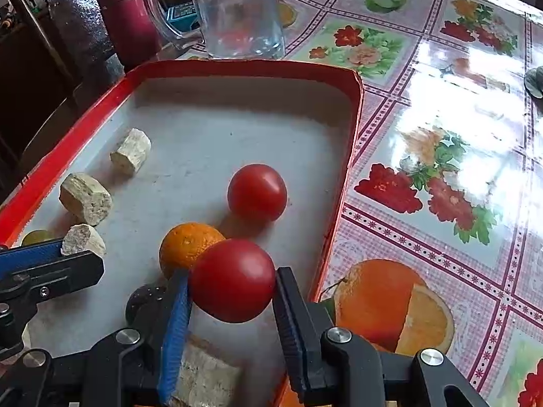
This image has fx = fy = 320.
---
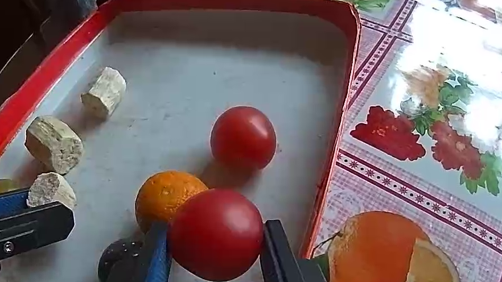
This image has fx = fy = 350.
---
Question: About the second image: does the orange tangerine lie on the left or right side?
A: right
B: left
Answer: B

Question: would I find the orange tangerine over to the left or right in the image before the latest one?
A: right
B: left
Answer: B

